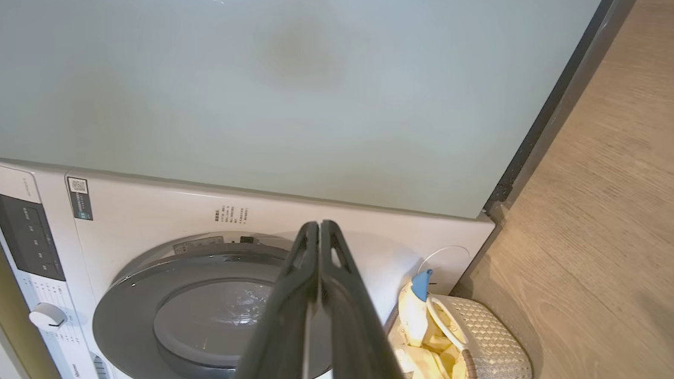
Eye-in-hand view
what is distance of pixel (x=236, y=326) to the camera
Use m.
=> approximately 0.581 m
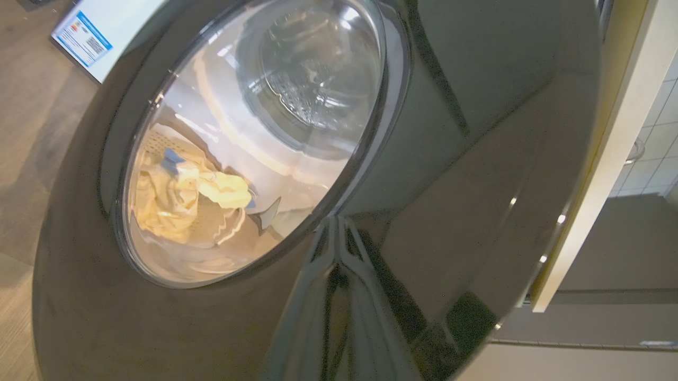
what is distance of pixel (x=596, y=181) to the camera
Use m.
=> approximately 0.467 m
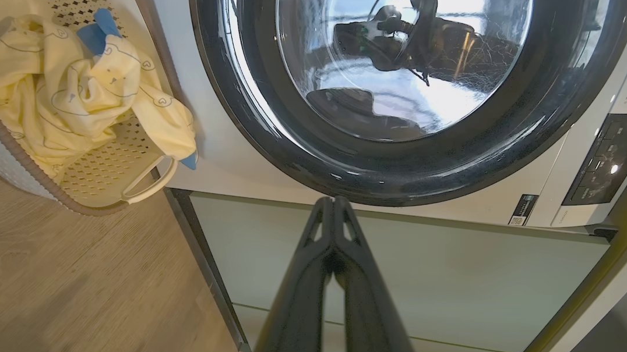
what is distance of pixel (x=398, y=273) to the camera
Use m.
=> approximately 0.581 m
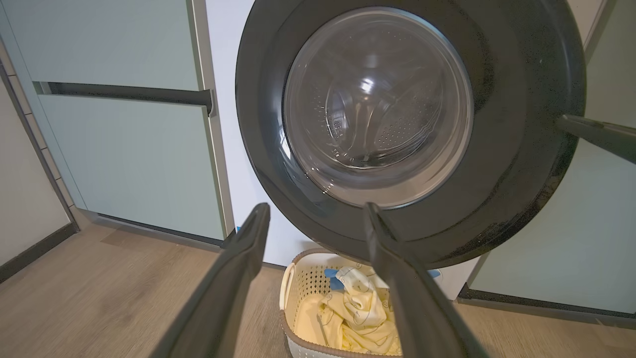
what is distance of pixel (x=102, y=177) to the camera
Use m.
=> approximately 0.691 m
